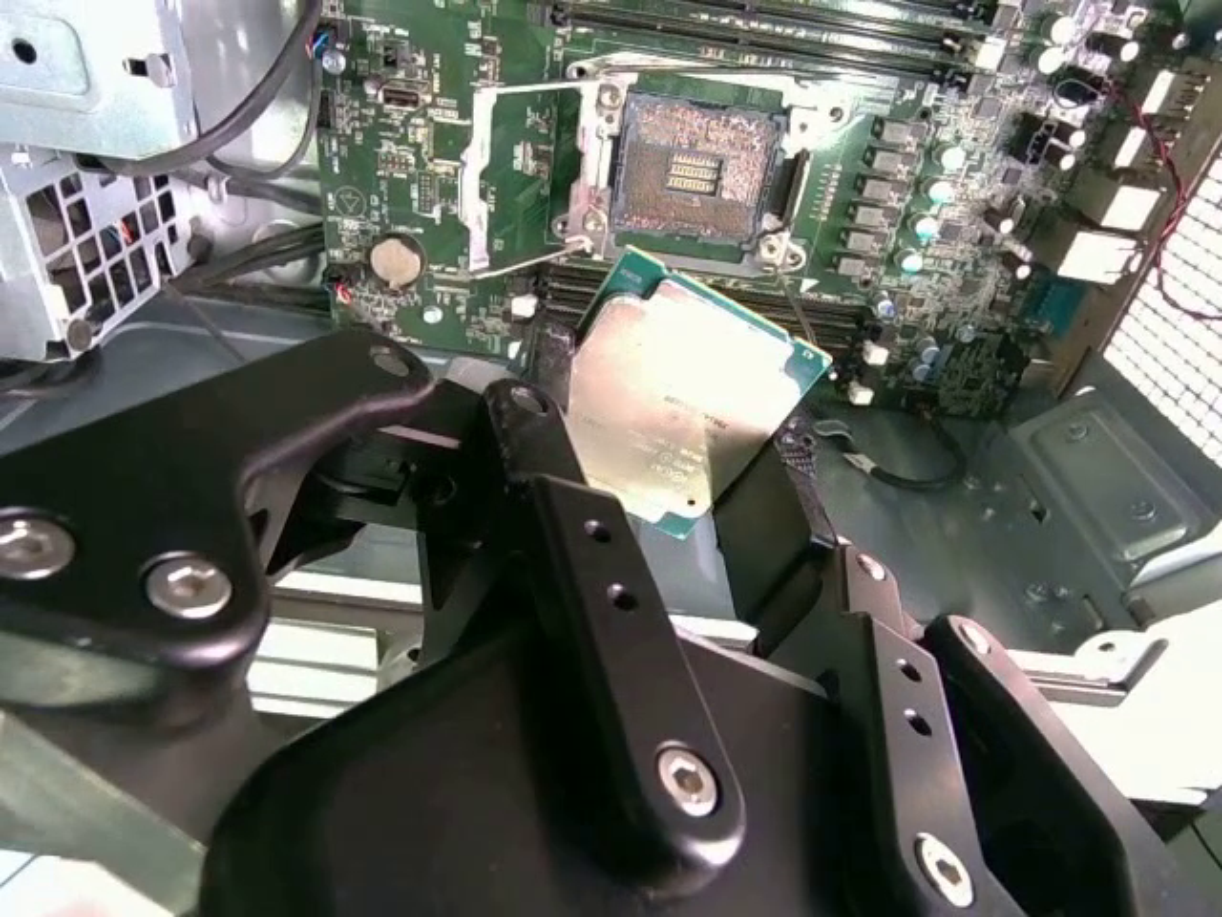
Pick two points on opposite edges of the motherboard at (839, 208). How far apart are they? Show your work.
Physical span ≈ 30.7 cm
Endpoints: (325, 208), (1156, 208)
Span in pixels = 1156 - 325 = 831 px
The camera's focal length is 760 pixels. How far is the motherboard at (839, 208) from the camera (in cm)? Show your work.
Distance from the camera = focal length · physical span / span in pixels = 760 · 30.7 / 831 = 28.1 cm
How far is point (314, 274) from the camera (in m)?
0.334
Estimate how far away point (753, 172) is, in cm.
28.4
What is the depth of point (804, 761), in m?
0.081
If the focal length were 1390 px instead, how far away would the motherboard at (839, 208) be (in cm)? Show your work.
Distance from the camera = focal length · physical span / span in pixels = 1390 · 30.7 / 831 = 51.4 cm
